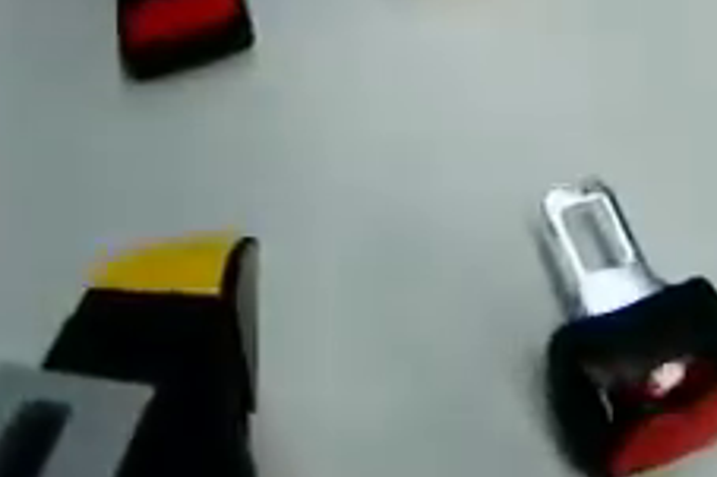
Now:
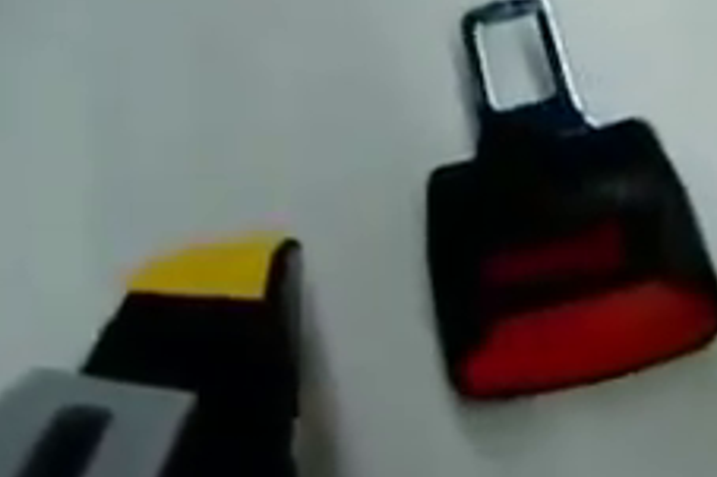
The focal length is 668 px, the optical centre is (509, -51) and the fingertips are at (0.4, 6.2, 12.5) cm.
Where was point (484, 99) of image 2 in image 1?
[571, 263]
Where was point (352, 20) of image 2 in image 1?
[427, 195]
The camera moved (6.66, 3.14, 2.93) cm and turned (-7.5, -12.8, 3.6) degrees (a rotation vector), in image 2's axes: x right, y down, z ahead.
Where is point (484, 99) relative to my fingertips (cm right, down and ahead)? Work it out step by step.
Same point in image 1: (571, 263)
Lens distortion: large, but it mostly cancels out here
Without the rotation = (571, 263) rotated by (7.5, 12.8, -3.6) degrees = (737, 165)
Parallax in x = 737 − 484 = 253 px
Pixels from centre = 737 − 509 = 228 px
Depth = (focal length × move right − pixels from centre × move ahead) ÷ parallax = (668 × 6.66 − 228 × 2.93) ÷ 253 = (4448.88 − 668.04) ÷ 253 = 3780.84 ÷ 253 = 14.9 cm
Right of the camera = (x − centre x) × depth ÷ focal length = (484 − 509) × 14.9 ÷ 668 = -0.6 cm
Down from the camera = (y − centre y) × depth ÷ focal length = (99 − (-51)) × 14.9 ÷ 668 = 3.3 cm
Offset = (right, down, depth) − fingertips = (-0.6, 3.3, 14.9) − (0.4, 6.2, 12.5) = (-1.0, -2.9, 2.4) cm
Between the fingers? no
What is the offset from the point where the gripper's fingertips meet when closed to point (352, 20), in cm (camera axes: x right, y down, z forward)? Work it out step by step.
Same point in image 1: (427, 195)
Lens distortion: small
Without the rotation = (427, 195) rotated by (7.5, 12.8, -3.6) degrees = (590, 99)
Parallax in x = 590 − 352 = 238 px
Pixels from centre = 590 − 509 = 81 px
Depth = (focal length × move right − pixels from centre × move ahead) ÷ parallax = (668 × 6.66 − 81 × 2.93) ÷ 238 = (4448.88 − 237.33) ÷ 238 = 4211.55 ÷ 238 = 17.7 cm
Right of the camera = (x − centre x) × depth ÷ focal length = (352 − 509) × 17.7 ÷ 668 = -4.2 cm
Down from the camera = (y − centre y) × depth ÷ focal length = (20 − (-51)) × 17.7 ÷ 668 = 1.9 cm
Offset = (right, down, depth) − fingertips = (-4.2, 1.9, 17.7) − (0.4, 6.2, 12.5) = (-4.6, -4.3, 5.2) cm
Between the fingers? no
